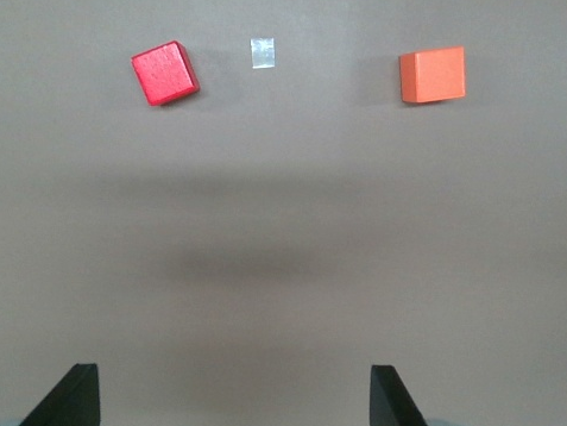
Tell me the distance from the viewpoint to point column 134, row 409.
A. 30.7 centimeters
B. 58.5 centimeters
B

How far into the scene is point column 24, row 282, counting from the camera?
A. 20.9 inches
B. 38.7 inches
A

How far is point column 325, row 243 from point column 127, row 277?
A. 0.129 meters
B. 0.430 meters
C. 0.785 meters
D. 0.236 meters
D

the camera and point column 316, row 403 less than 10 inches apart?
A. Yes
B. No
B

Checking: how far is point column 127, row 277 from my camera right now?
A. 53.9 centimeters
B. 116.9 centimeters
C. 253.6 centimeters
A

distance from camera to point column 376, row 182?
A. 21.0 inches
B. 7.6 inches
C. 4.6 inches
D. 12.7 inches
A

